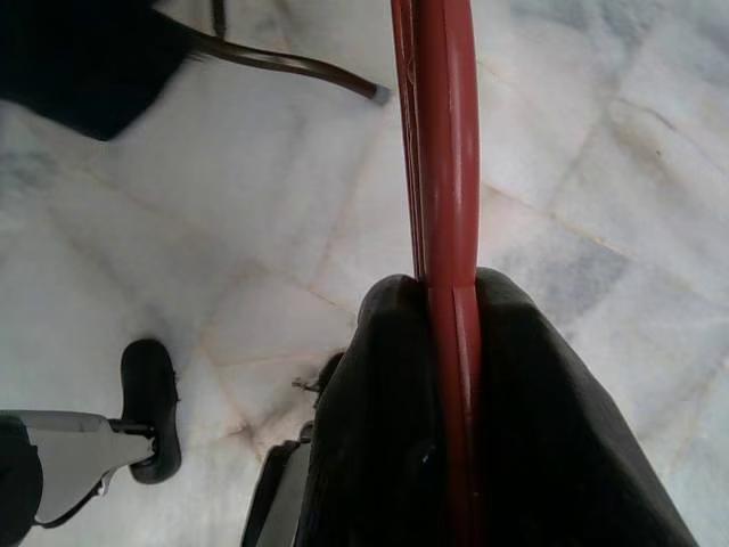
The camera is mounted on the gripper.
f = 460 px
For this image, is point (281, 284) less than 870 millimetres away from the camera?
Yep.
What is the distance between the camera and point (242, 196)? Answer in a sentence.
The estimated depth of point (242, 196) from the camera is 632 millimetres.
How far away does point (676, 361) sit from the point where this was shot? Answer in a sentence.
Point (676, 361) sits 637 millimetres from the camera.
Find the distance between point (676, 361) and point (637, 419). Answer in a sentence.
The Euclidean distance from point (676, 361) to point (637, 419) measures 98 millimetres.
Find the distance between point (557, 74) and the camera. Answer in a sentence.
In camera coordinates, point (557, 74) has a depth of 646 millimetres.
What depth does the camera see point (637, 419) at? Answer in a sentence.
Point (637, 419) is at a depth of 633 millimetres.
